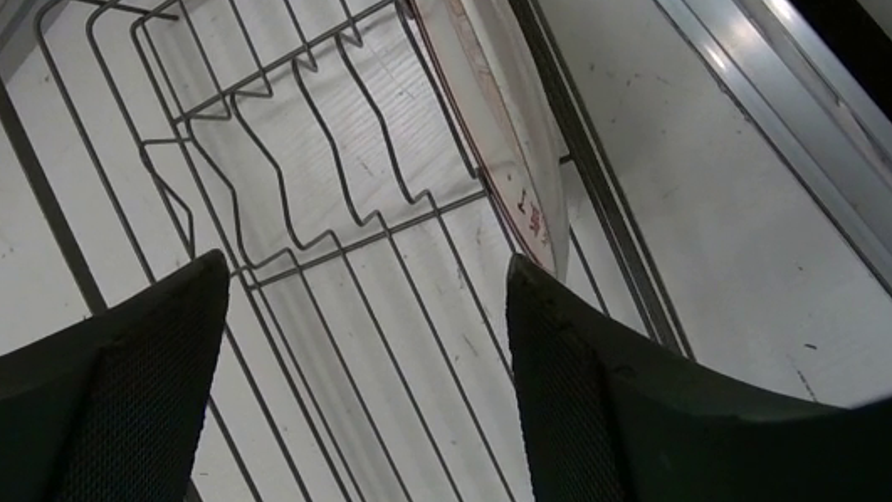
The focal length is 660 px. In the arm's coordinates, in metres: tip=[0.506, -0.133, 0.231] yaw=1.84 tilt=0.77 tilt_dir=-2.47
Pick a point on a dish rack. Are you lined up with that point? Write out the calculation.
Dish rack: pixel (247, 109)
Spot straight below the gripper: (530, 157)
Offset right in the picture ≈ -0.170 m
Offset up in the picture ≈ 0.020 m
Picture right, in the arm's axes = (cos(yaw), sin(yaw)) = (cos(1.84), sin(1.84)) = (-0.266, 0.964)
Picture up, in the arm's axes = (-sin(yaw), cos(yaw)) = (-0.964, -0.266)
Move = offset right × picture right + offset up × picture up = -0.170 × (-0.266, 0.964) + 0.020 × (-0.964, -0.266) = (0.026, -0.169) m
Goal = tip + move = (0.506, -0.133) + (0.026, -0.169) = (0.532, -0.302) m
Length of the move = √(0.026² + (-0.169)²) = 0.171 m
Lined up (within 0.02 m)? 0.171 ≥ 0.02, so no
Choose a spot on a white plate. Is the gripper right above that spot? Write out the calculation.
White plate: pixel (493, 86)
Spot straight below the gripper: (530, 157)
Offset right in the picture ≈ 0.017 m (as if seen from straight overhead; perspective puts the point's pixel left of the landing spot)
Offset up in the picture ≈ 0.040 m
Picture right, in the arm's axes = (cos(yaw), sin(yaw)) = (cos(1.84), sin(1.84)) = (-0.266, 0.964)
Picture up, in the arm's axes = (-sin(yaw), cos(yaw)) = (-0.964, -0.266)
Move = offset right × picture right + offset up × picture up = 0.017 × (-0.266, 0.964) + 0.040 × (-0.964, -0.266) = (-0.043, 0.006) m
Goal = tip + move = (0.506, -0.133) + (-0.043, 0.006) = (0.463, -0.127) m
Length of the move = √((-0.043)² + 0.006²) = 0.043 m
Lined up (within 0.02 m)? 0.043 ≥ 0.02, so no
